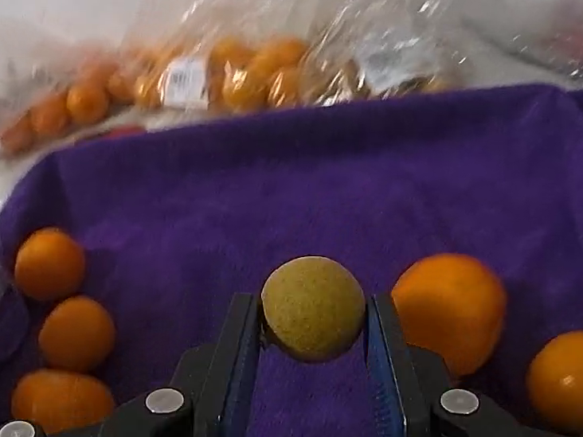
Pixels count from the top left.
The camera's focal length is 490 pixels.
Operator: Measure the width of the round yellow-green fruit from the image.
Robot: 0.026 m
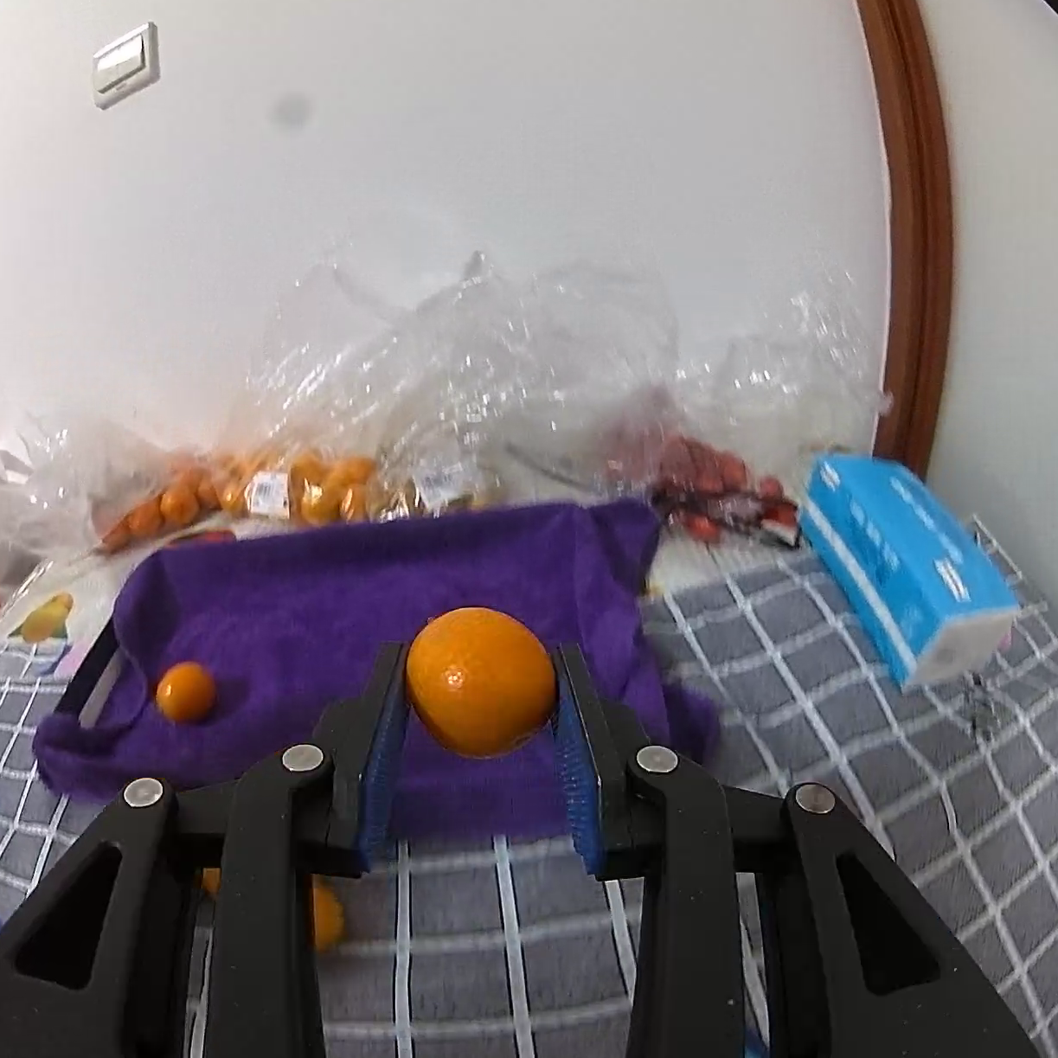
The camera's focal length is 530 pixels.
Operator: Measure the width of the smaller orange from the image.
A. 0.005 m B. 0.029 m C. 0.016 m D. 0.009 m
Robot: B
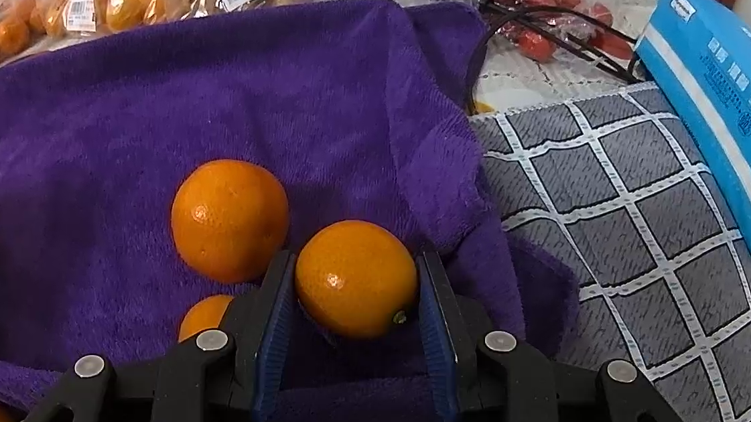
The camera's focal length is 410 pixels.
Operator: Measure the width of the smooth orange near (357, 285) from the image.
Robot: 0.031 m
